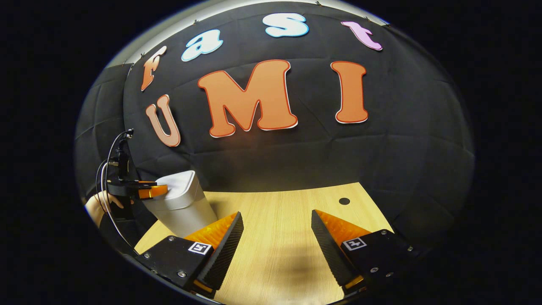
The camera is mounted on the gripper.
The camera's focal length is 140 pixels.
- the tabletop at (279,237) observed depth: 16.8in
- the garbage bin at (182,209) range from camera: 12.7in
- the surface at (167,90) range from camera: 16.6in
